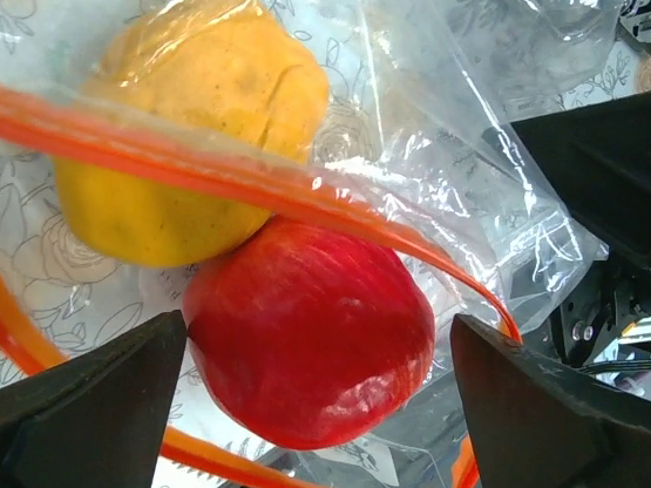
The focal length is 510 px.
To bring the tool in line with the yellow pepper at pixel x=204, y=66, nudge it left.
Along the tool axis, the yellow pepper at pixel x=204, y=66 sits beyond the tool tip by 5.3 cm.
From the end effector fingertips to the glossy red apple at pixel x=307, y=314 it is 0.8 cm.
